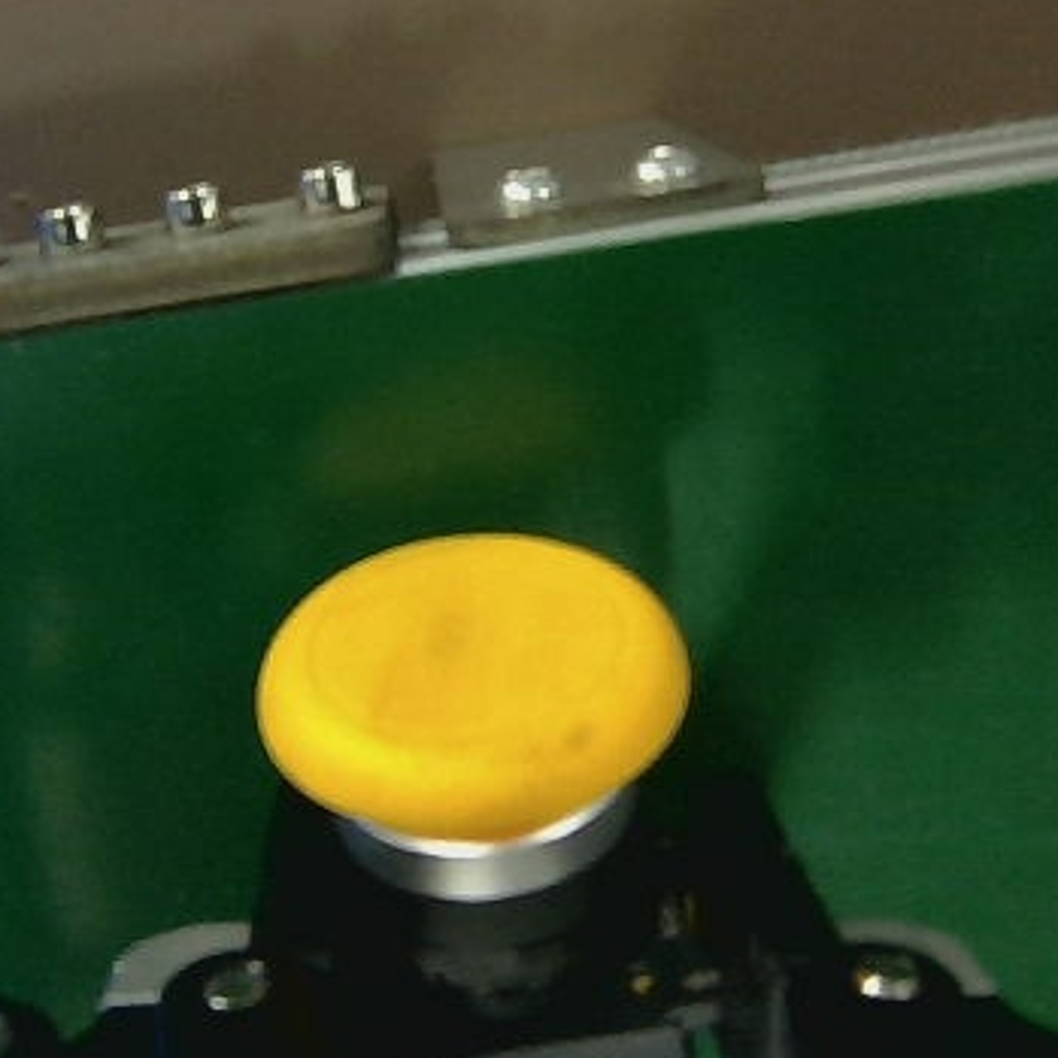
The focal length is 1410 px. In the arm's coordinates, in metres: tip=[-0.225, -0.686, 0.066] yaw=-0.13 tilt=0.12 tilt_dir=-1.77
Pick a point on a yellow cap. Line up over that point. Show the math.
Yellow cap: at (471, 674)
Spot straight below the gripper: (487, 604)
Offset right in the image ~ -0.005 m
Offset up in the image ~ 0.031 m, after correcting for the viewing angle (in raw pixels, the point is below the landing spot)
Image right, in the arm's axes = (cos(yaw), sin(yaw)) = (cos(-0.13), sin(-0.13)) = (0.992, -0.130)
Image up, in the arm's axes = (-sin(yaw), cos(yaw)) = (0.130, 0.992)
Move = offset right * image right + offset up * image up = -0.005 * (0.992, -0.130) + 0.031 * (0.130, 0.992) = (-0.001, 0.031) m
Goal = tip + move = (-0.225, -0.686) + (-0.001, 0.031) = (-0.226, -0.655) m
Length of the move = sqrt((-0.001)**2 + 0.031**2) = 0.031 m
Lined up before moving (within 0.02 m)? 0.031 >= 0.02, so no
